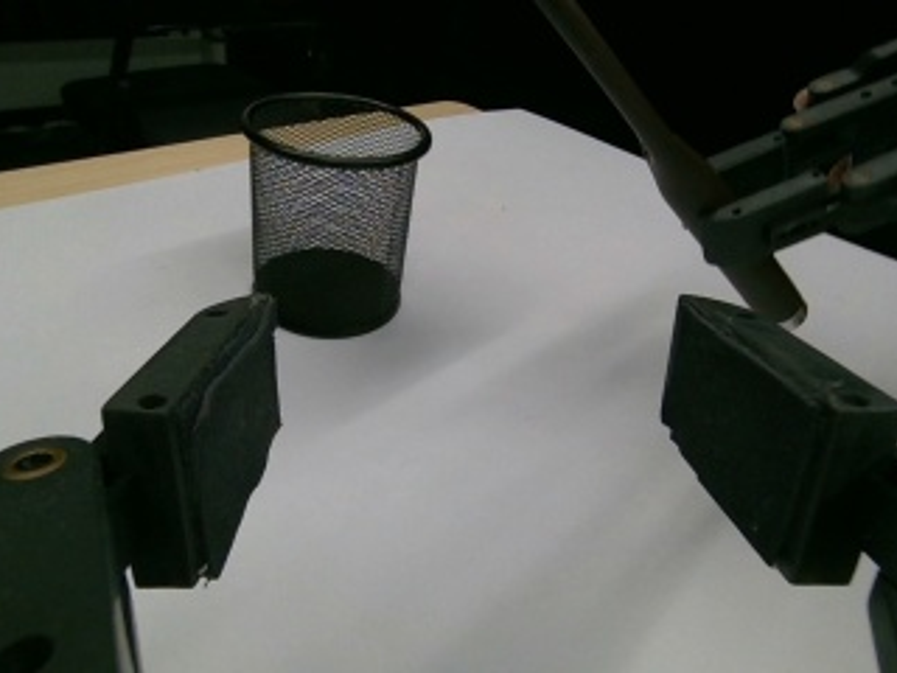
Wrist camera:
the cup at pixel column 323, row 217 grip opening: 76 millimetres.
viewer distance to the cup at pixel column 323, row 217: 276 millimetres.
